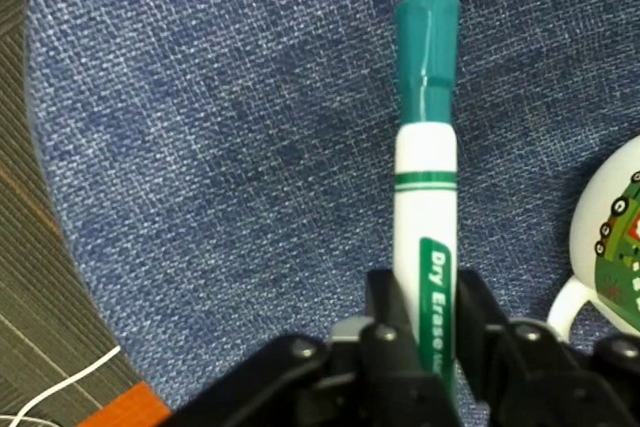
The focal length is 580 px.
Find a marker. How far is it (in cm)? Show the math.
Position in the image: (425, 234)
Opposite edges: (395, 194), (456, 194)
Apparent size = 456 − 395 = 61 px
Actual size ≈ 1.7 cm
Depth = focal length × actual size ÷ apparent size = 580 × 1.7 ÷ 61 = 16.2 cm
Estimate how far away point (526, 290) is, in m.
0.334
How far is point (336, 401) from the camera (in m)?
0.121
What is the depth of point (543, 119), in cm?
29.6
